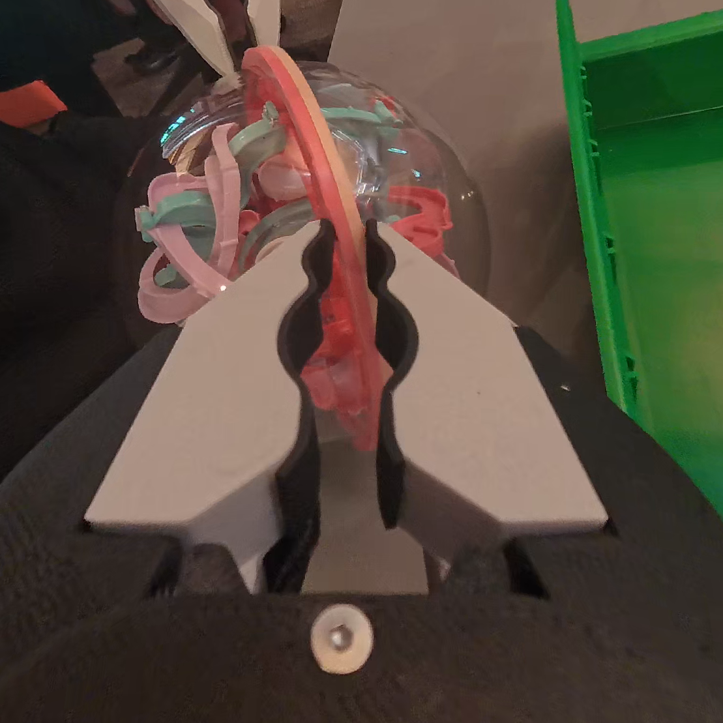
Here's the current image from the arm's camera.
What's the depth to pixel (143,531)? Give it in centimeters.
6.6 centimeters

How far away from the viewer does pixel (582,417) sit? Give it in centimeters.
8.1 centimeters

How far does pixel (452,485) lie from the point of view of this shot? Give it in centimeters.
7.1 centimeters

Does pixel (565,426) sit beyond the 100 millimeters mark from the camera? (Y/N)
N

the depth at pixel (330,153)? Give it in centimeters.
13.3 centimeters

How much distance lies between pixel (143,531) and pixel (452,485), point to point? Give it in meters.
0.038 meters

